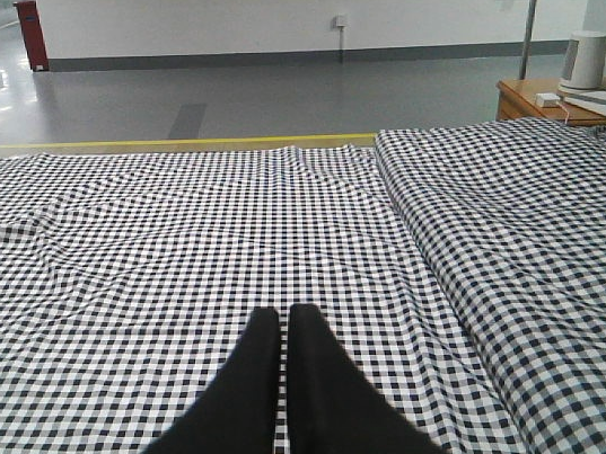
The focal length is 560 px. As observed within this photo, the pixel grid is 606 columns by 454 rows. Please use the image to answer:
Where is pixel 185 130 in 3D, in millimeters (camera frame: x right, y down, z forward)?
(-696, -576, 3280)

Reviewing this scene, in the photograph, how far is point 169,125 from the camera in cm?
337.8

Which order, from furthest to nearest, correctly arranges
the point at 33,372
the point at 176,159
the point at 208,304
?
the point at 176,159, the point at 208,304, the point at 33,372

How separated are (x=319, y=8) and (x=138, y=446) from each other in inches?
174.71

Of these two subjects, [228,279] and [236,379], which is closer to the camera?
[236,379]

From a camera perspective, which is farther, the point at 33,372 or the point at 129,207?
the point at 129,207

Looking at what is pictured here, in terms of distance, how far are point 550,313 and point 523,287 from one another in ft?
0.20

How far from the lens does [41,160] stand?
4.789 feet

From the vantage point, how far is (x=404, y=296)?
2.921ft

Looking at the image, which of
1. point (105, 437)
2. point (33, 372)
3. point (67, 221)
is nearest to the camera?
point (105, 437)

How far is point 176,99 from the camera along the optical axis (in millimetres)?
3869

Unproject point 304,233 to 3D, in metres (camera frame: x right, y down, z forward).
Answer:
(0.002, 0.013, 1.080)

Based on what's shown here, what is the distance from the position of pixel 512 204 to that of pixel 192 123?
103.97 inches

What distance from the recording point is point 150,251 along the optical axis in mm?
1032

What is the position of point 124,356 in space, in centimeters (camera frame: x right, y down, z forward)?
(-24.8, 18.0, 78.2)

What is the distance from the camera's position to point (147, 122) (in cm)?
343.8

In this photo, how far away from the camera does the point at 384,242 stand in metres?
1.04

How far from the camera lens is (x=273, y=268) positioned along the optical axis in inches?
38.38

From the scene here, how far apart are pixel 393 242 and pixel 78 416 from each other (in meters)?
0.60

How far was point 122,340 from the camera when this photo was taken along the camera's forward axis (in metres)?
0.81

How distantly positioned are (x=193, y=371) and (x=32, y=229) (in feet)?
1.80

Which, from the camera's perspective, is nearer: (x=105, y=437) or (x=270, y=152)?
(x=105, y=437)

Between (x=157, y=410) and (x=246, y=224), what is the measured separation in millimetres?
484
